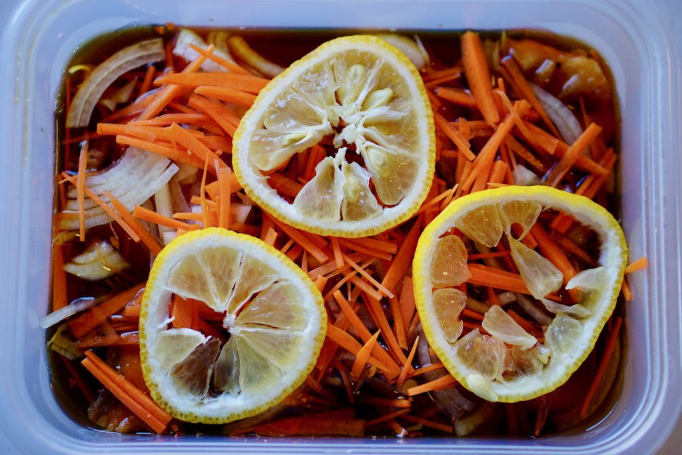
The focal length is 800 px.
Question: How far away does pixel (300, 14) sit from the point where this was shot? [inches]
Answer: It's roughly 9.9 in from the lens.

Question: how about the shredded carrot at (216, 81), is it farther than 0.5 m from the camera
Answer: No.

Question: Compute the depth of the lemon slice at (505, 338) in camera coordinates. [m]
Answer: Approximately 0.227 m.

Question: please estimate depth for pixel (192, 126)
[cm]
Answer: Maybe 24.3 cm.

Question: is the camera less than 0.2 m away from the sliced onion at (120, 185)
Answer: No.

